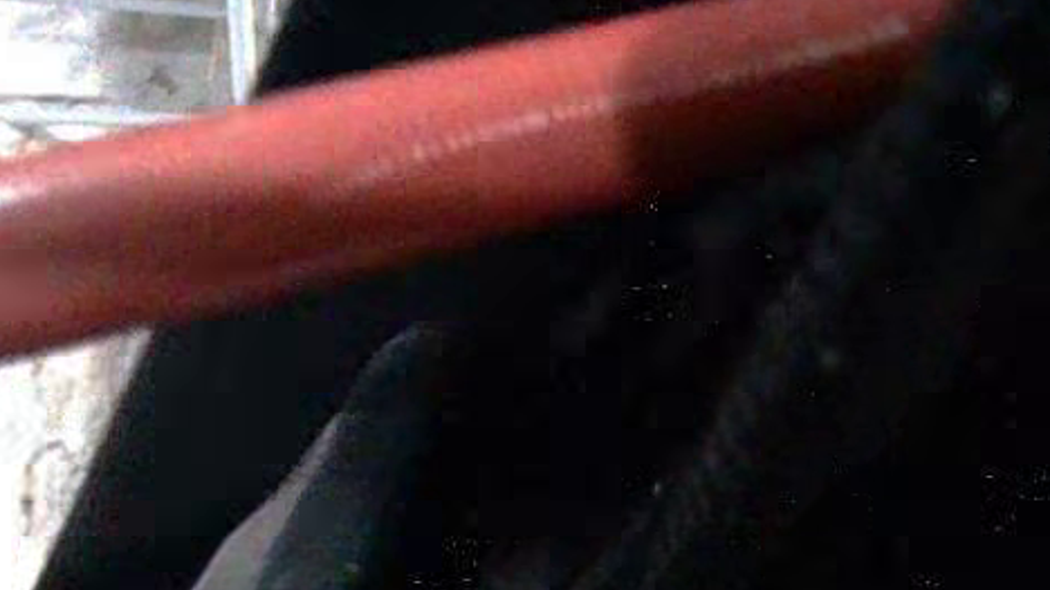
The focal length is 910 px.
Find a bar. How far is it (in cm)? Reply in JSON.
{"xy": [465, 155], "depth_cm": 6.2}
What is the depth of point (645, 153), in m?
0.07
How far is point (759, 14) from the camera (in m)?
0.07
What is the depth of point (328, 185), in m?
0.06
